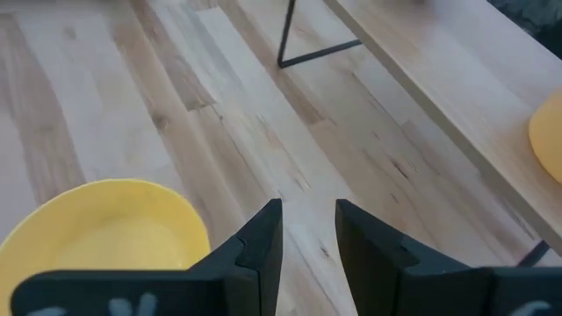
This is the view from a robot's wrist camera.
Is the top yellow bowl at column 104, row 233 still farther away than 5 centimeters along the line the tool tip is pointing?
yes
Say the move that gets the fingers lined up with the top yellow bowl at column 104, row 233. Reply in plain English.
Move 14.4 centimeters left and 7.1 centimeters down.
